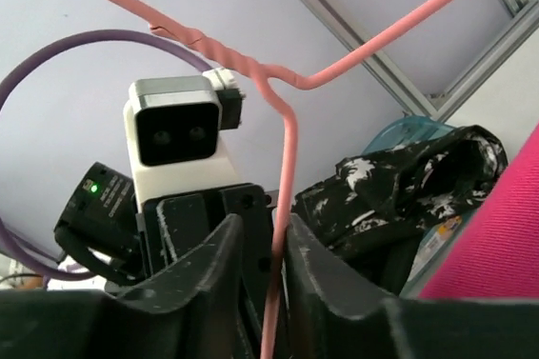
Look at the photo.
I'm aiming for the black garment at (384, 197): left or right from here? Answer: Right.
Tell me the along-axis distance from the gripper's tips to the black garment at (384, 197). Answer: 0.230 m.
